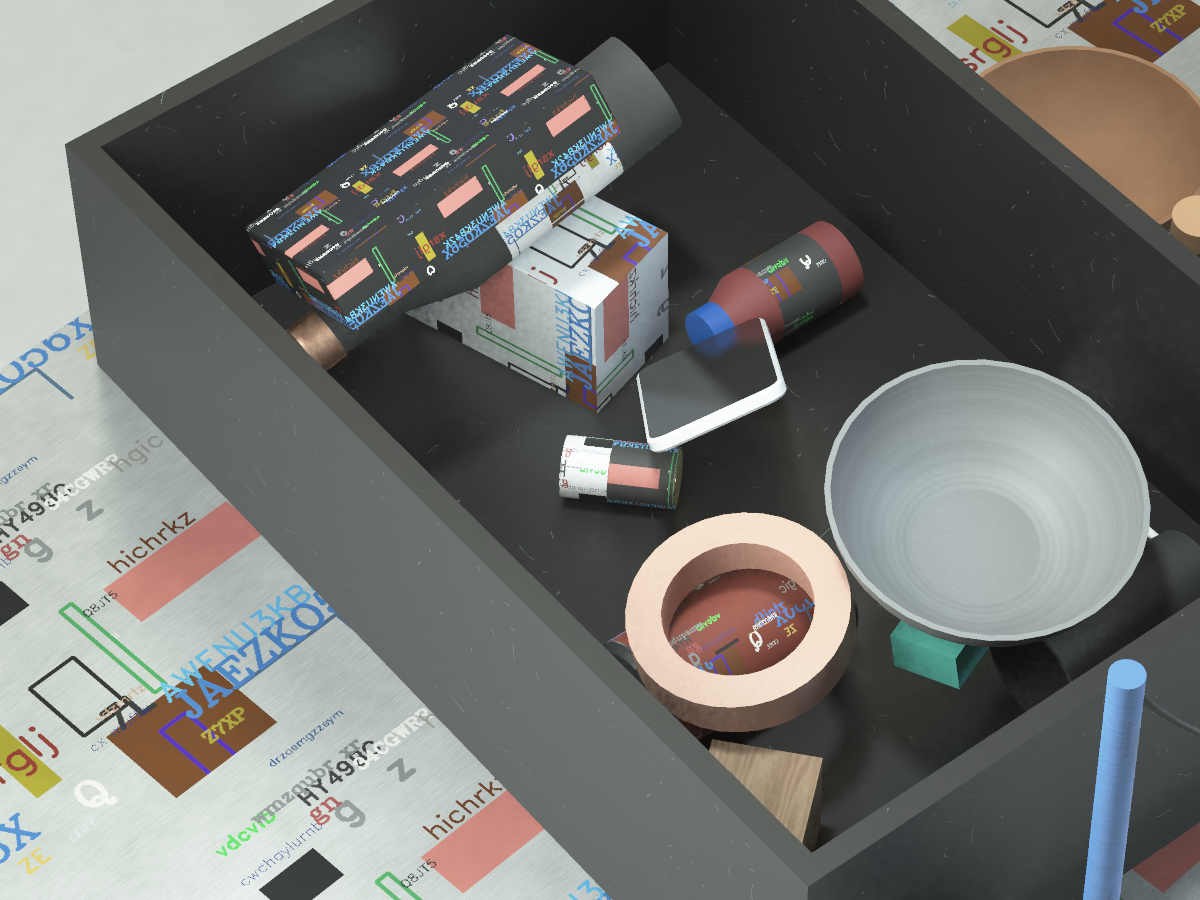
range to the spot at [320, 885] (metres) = 2.2
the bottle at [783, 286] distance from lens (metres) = 2.4
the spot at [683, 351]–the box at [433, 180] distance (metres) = 0.2
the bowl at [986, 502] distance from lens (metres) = 2.3
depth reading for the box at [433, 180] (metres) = 2.3
